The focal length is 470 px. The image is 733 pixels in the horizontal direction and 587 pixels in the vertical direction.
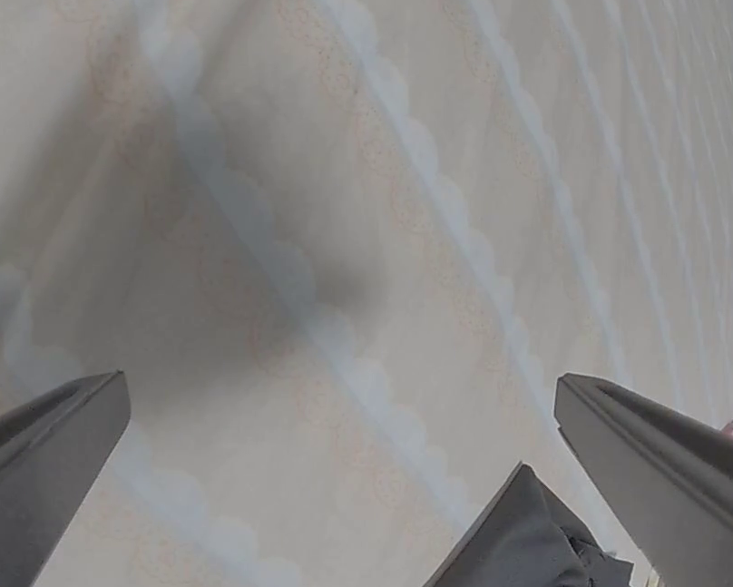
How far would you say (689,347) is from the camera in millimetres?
436

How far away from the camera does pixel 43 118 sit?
0.10 meters

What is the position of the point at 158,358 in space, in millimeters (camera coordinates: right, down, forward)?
(-62, 22, 137)

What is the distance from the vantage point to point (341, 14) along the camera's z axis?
155 millimetres

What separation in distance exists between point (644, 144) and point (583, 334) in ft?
0.54

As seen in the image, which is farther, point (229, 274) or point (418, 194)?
point (418, 194)

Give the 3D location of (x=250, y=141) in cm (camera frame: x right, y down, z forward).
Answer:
(-3.8, -4.8, 14.3)

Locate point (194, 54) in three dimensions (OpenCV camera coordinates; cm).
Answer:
(-5.3, -7.0, 12.4)

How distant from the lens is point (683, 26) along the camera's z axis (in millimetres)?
396

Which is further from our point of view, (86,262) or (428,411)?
(428,411)

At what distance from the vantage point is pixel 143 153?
12.3cm

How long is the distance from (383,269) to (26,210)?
0.12m

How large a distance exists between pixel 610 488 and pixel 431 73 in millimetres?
166

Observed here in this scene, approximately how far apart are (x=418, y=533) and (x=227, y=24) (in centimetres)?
22.7

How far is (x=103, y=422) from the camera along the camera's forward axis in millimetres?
90

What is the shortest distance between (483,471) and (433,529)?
39mm

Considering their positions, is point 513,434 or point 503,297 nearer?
point 503,297

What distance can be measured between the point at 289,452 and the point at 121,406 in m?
0.08

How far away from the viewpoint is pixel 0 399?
110 millimetres

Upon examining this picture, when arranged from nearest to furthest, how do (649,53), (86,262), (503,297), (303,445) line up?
(86,262), (303,445), (503,297), (649,53)

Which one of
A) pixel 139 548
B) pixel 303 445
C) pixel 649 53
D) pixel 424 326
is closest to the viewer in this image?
pixel 139 548

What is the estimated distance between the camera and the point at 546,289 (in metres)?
0.25

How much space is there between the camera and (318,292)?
168mm
